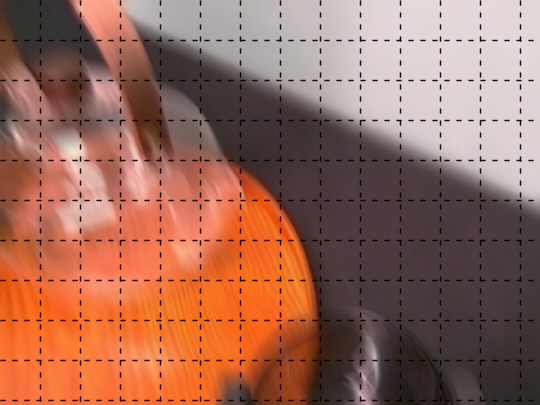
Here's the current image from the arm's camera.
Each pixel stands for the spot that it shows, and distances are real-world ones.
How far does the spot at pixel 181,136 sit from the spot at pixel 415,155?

19.0 centimeters.

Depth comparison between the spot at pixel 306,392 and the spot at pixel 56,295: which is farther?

The spot at pixel 56,295.

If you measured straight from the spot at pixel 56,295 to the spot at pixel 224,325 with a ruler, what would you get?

9.6 centimeters.

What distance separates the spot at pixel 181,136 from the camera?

31.0 centimeters.

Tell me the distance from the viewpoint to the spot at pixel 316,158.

42.3 centimeters.

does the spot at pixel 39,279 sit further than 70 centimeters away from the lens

No.

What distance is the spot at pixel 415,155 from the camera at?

41.4 centimeters.

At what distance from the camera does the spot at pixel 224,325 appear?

31.0 centimeters.

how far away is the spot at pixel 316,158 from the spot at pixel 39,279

21.0 centimeters.

